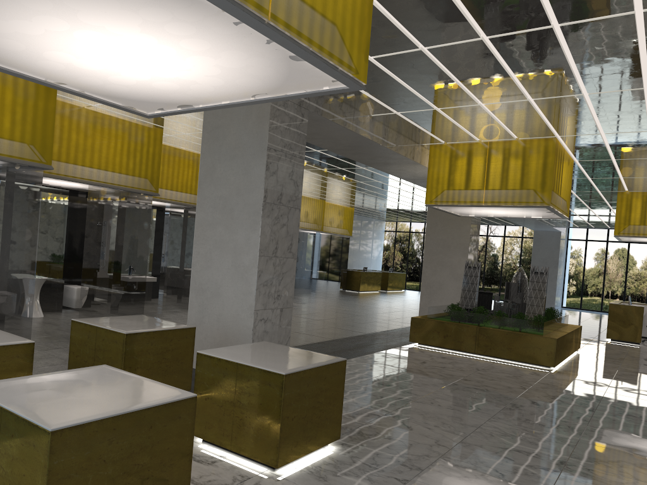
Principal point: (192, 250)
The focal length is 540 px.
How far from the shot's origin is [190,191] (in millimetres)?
19943

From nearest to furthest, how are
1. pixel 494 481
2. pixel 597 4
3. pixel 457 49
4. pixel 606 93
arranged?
pixel 494 481
pixel 597 4
pixel 457 49
pixel 606 93

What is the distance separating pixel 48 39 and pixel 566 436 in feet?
30.1

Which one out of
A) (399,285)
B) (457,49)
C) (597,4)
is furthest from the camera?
(399,285)

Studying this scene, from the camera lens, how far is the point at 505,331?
47.4ft

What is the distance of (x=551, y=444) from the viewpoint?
782cm

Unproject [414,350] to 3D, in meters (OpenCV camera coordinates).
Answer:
(6.27, 2.81, 15.23)

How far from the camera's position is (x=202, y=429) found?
6.64 m

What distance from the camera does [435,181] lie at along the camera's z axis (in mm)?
15467

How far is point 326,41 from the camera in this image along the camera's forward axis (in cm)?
463

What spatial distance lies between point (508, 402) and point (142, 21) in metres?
9.83

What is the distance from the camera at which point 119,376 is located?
5.20m

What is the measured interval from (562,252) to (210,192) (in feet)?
124

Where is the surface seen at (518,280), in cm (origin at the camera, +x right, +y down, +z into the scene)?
(1079, 97, 1786)

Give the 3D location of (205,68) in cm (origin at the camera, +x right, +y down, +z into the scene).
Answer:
(12, -172, 509)

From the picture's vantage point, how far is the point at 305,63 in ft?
15.5

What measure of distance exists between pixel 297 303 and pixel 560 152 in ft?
45.6

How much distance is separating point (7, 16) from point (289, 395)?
461 cm

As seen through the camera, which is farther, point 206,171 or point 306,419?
point 206,171

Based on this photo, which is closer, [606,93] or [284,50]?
[284,50]

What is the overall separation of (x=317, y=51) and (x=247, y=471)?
443 centimetres

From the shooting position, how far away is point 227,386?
6.41 m

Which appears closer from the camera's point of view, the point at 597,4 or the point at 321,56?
the point at 321,56
